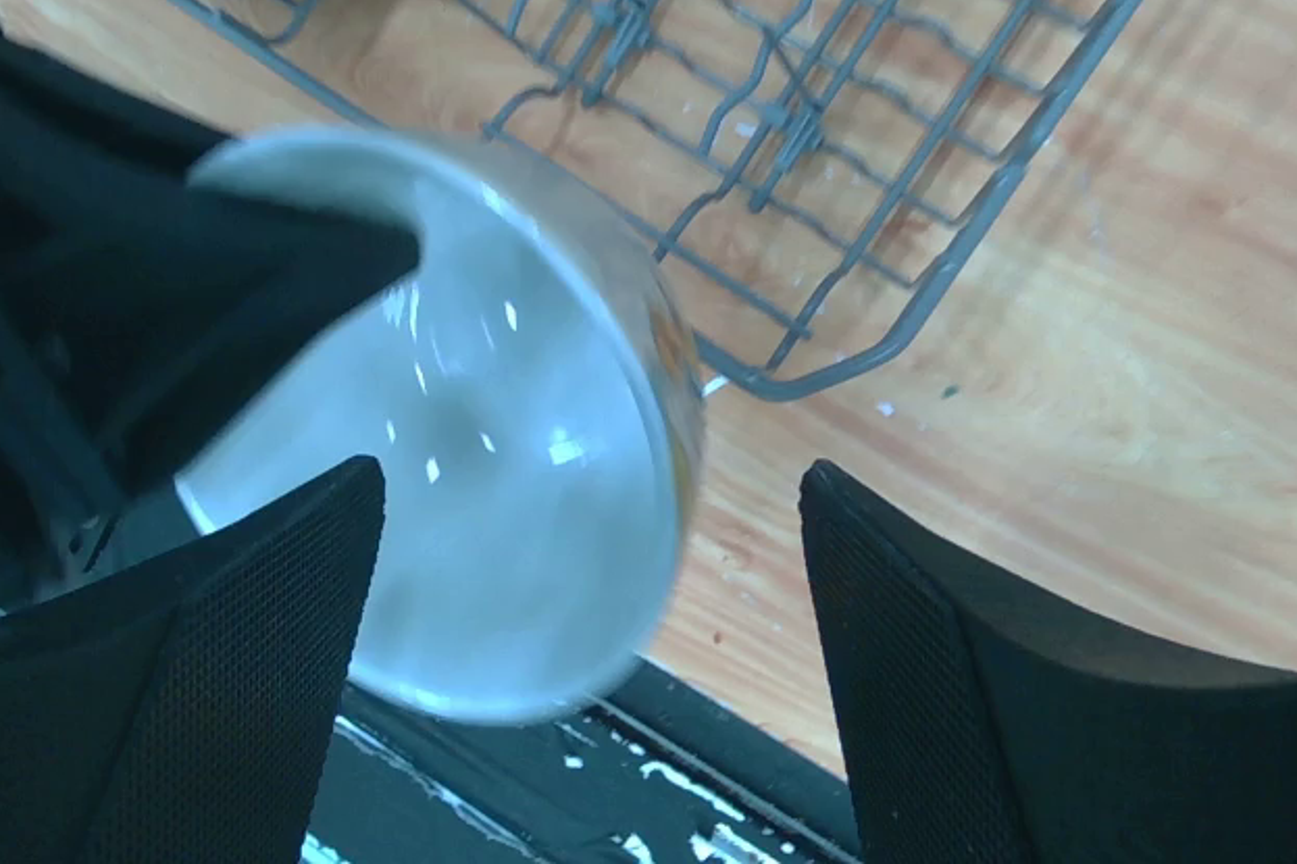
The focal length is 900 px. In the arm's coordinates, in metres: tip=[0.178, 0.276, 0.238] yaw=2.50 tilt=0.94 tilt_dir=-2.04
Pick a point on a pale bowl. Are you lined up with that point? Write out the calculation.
Pale bowl: at (481, 490)
Where the gripper would land if it went straight down: (641, 463)
Gap right in the picture ≈ -0.038 m
Gap up in the picture ≈ -0.007 m
Picture right, in the arm's axes = (cos(yaw), sin(yaw)) = (cos(2.50), sin(2.50)) = (-0.801, 0.598)
Picture up, in the arm's axes = (-sin(yaw), cos(yaw)) = (-0.598, -0.801)
Move = gap right · picture right + gap up · picture up = -0.038 · (-0.801, 0.598) + (-0.007) · (-0.598, -0.801) = (0.035, -0.017) m
New position = tip + move = (0.178, 0.276) + (0.035, -0.017) = (0.213, 0.259) m
Length of the move = √(0.035² + (-0.017)²) = 0.039 m
Lined up (within 0.02 m)? 0.039 ≥ 0.02, so no
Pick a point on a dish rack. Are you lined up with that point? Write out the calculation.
Dish rack: at (792, 73)
Where the gripper would land if it went straight down: (641, 463)
Gap right in the picture ≈ 0.024 m
Gap up in the picture ≈ 0.145 m
Picture right, in the arm's axes = (cos(yaw), sin(yaw)) = (cos(2.50), sin(2.50)) = (-0.801, 0.598)
Picture up, in the arm's axes = (-sin(yaw), cos(yaw)) = (-0.598, -0.801)
Move = gap right · picture right + gap up · picture up = 0.024 · (-0.801, 0.598) + 0.145 · (-0.598, -0.801) = (-0.106, -0.102) m
New position = tip + move = (0.178, 0.276) + (-0.106, -0.102) = (0.072, 0.174) m
Length of the move = √((-0.106)² + (-0.102)²) = 0.147 m
Lined up (within 0.02 m)? 0.147 ≥ 0.02, so no
